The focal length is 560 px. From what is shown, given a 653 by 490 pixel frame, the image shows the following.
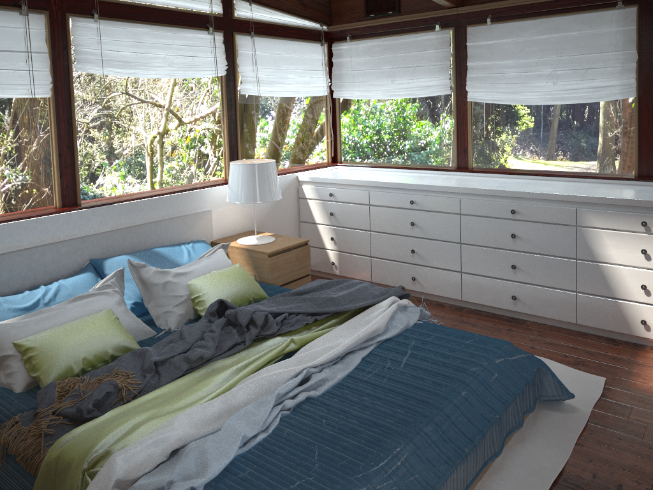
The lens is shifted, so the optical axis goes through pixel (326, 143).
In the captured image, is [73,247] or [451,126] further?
[451,126]

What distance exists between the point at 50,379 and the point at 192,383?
64cm

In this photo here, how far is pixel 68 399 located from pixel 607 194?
3098mm

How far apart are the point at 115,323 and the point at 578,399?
2302 mm

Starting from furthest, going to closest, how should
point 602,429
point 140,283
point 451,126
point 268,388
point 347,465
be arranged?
point 451,126 → point 140,283 → point 602,429 → point 268,388 → point 347,465

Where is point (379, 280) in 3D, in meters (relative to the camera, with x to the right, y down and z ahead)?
(0.42, 1.09, 4.44)

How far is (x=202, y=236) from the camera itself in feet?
13.3

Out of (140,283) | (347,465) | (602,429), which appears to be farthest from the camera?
(140,283)

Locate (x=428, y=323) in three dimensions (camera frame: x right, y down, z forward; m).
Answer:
(0.55, 0.97, 3.01)

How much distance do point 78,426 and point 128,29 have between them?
97.2 inches

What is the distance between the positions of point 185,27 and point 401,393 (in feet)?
9.65

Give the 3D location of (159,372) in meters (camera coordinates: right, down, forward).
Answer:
(-0.70, 0.96, 2.34)

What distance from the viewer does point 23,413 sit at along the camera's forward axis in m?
2.18

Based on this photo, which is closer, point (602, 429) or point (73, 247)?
point (602, 429)

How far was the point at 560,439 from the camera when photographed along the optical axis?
7.92ft

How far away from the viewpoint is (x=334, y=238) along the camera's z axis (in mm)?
4698

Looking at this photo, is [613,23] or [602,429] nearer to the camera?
[602,429]

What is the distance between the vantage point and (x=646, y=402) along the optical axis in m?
2.70

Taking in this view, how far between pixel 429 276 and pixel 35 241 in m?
2.66

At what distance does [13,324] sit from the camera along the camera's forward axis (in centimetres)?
261

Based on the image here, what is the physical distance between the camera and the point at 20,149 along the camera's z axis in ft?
10.6

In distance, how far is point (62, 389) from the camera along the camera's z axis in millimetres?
2282

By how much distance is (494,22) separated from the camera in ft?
14.5
